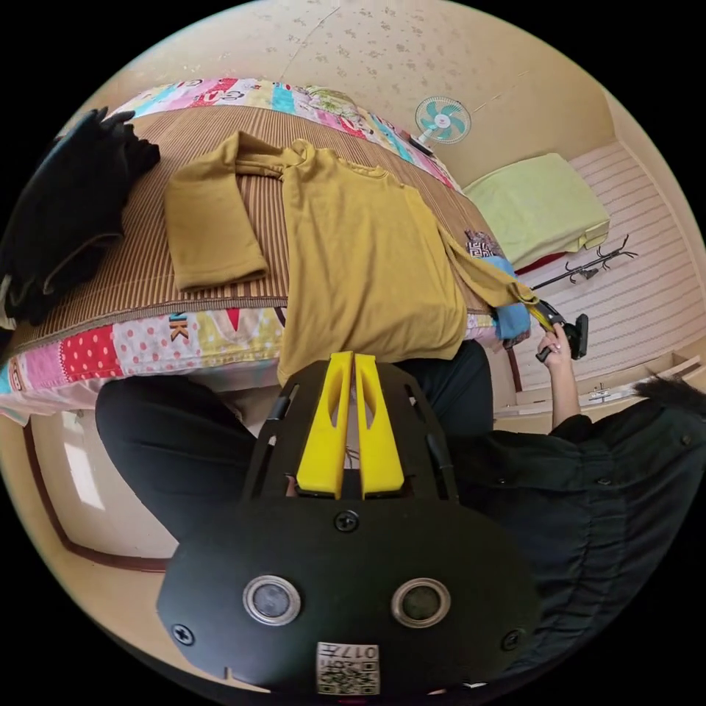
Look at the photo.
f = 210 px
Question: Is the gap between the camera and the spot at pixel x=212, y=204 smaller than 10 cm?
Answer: No

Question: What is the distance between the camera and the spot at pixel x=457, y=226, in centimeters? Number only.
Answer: 73

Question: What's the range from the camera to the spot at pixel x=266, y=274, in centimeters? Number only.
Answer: 25

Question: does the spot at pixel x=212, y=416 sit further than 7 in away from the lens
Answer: Yes

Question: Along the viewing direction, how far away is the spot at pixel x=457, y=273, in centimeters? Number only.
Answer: 58

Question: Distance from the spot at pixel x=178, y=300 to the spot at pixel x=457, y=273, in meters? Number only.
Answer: 0.69

